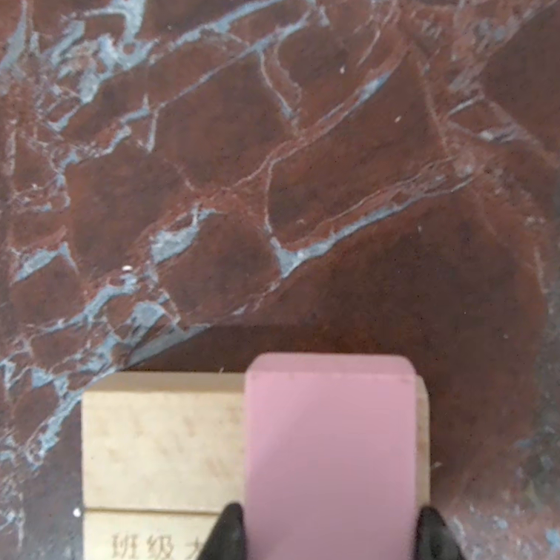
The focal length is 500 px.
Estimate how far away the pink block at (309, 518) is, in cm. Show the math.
Actual span ≈ 2.9 cm
Opposite edges: (245, 518), (417, 518)
Apparent span = 417 - 245 = 172 px
Distance from the camera = focal length × actual span / apparent span = 500 × 2.9 / 172 = 8.4 cm
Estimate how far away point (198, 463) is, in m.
0.108
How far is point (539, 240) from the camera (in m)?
0.116
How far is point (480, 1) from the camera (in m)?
0.116
